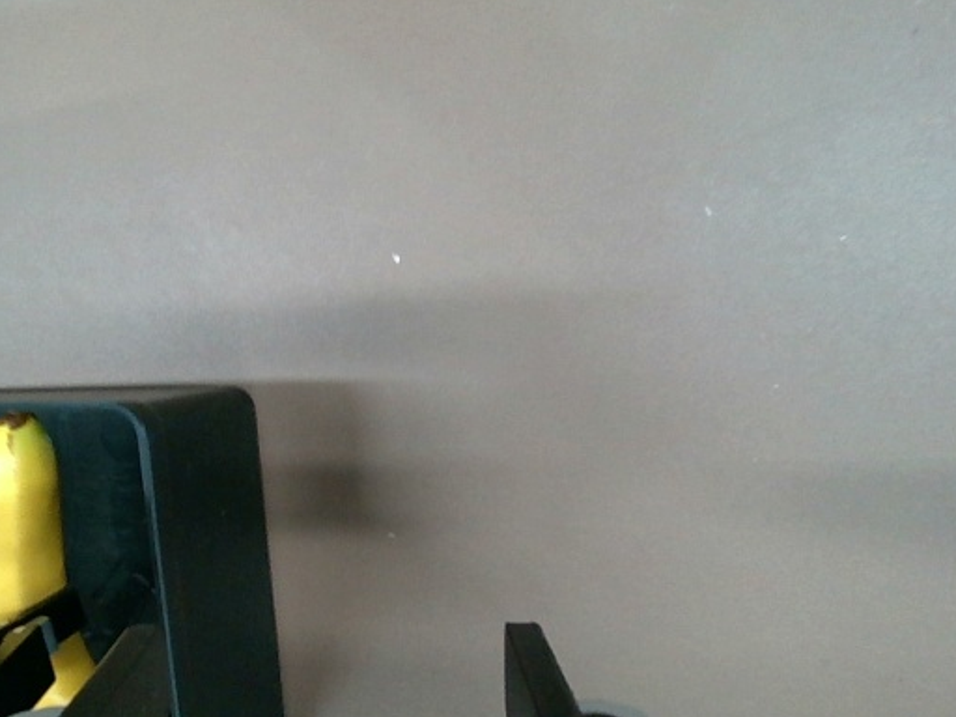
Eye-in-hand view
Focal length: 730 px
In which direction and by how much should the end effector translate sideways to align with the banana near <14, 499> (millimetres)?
Left by 158 millimetres
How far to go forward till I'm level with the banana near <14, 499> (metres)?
Approximately 0.171 metres
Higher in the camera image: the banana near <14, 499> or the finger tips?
The banana near <14, 499>
